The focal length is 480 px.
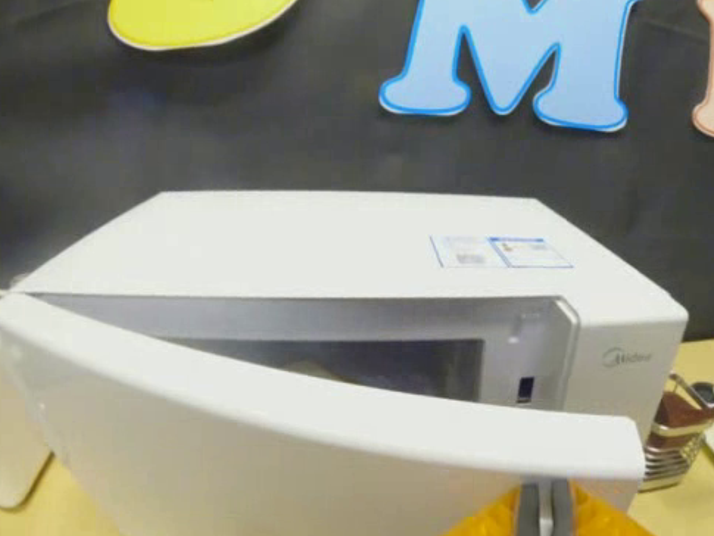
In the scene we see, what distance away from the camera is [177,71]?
53.4cm

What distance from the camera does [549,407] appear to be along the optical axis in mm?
260

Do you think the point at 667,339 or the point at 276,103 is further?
the point at 276,103

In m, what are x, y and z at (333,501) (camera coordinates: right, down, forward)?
(-0.015, 0.089, 0.147)

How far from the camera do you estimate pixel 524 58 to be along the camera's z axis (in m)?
0.554

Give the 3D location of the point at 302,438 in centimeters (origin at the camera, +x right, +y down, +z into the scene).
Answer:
(-2.1, 5.9, 14.0)

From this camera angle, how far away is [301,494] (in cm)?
14.9

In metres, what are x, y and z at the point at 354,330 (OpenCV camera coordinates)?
(-0.003, 0.038, 0.256)

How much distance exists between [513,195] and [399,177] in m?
0.162

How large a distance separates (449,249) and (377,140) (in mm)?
321

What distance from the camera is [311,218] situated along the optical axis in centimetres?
39.9

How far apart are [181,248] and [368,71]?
0.379 metres

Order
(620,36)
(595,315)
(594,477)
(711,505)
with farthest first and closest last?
1. (620,36)
2. (711,505)
3. (595,315)
4. (594,477)

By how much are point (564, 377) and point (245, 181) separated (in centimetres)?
48.0

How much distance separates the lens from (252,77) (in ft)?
1.817

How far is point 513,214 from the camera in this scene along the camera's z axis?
431mm

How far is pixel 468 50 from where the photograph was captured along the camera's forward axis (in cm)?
56.1

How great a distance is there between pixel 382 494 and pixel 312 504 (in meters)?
0.029

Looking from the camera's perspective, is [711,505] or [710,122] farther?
[710,122]

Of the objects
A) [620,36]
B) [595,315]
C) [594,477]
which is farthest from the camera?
[620,36]

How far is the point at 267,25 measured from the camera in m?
0.533

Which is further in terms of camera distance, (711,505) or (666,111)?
(666,111)

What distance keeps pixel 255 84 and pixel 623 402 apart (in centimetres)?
56.3
